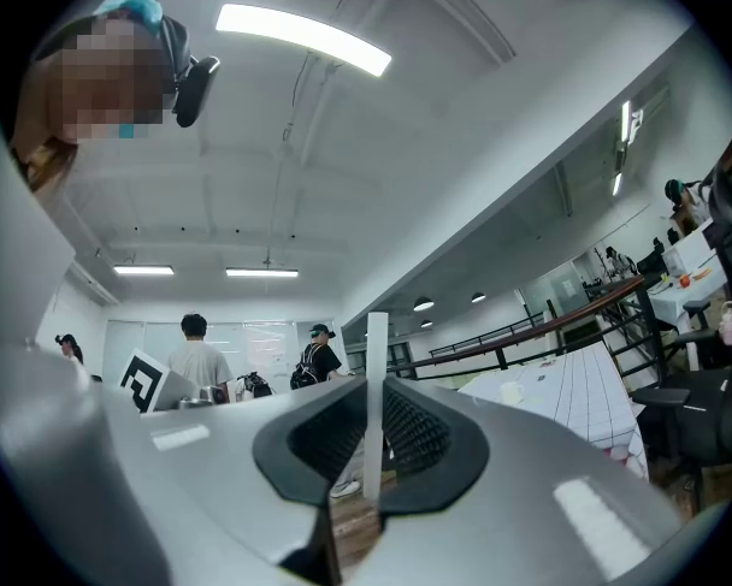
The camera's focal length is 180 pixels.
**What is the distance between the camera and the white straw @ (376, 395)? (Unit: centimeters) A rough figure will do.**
11 cm.

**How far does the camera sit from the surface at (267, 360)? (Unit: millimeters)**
3271 mm.

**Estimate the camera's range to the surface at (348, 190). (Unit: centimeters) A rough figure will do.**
255 cm.

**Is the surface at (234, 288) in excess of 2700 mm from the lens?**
Yep.

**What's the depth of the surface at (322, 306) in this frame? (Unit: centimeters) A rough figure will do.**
407 cm.

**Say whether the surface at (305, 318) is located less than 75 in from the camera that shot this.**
Nope.

